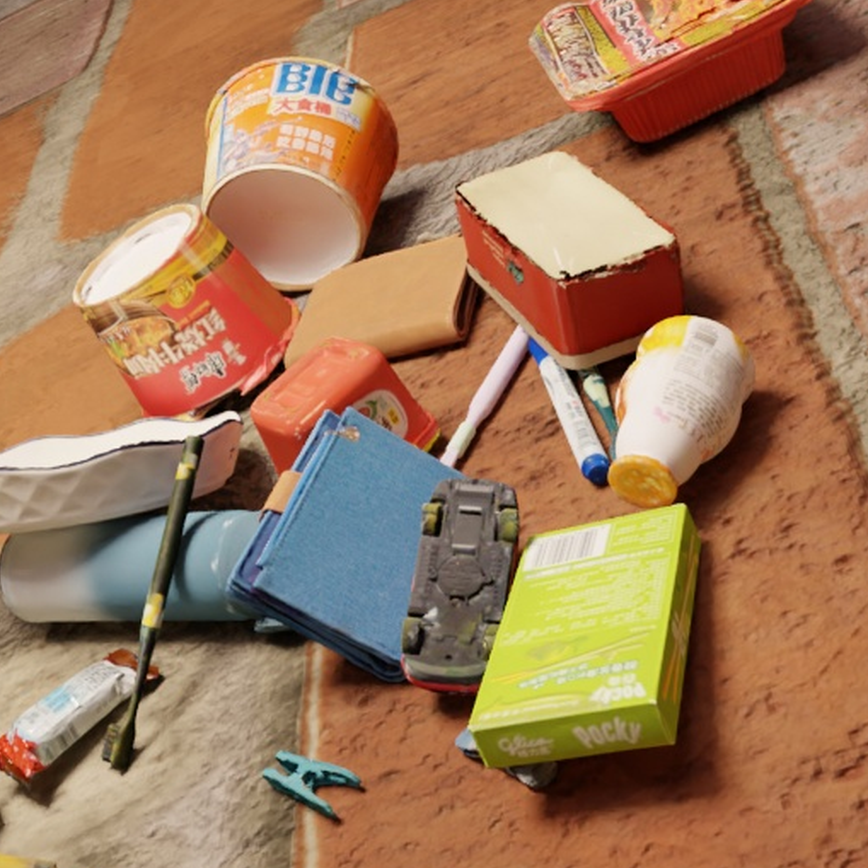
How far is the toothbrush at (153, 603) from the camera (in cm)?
85.9
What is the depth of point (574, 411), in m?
0.887
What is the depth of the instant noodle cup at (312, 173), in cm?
116.4
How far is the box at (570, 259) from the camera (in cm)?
95.3
